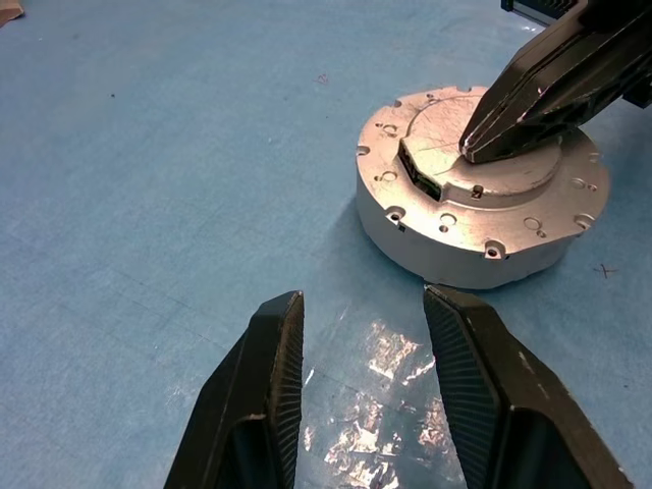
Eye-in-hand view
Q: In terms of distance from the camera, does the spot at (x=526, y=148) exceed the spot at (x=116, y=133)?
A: no
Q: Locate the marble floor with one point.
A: no marble floor visible
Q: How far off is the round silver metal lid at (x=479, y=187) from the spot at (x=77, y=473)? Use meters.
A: 0.159 metres
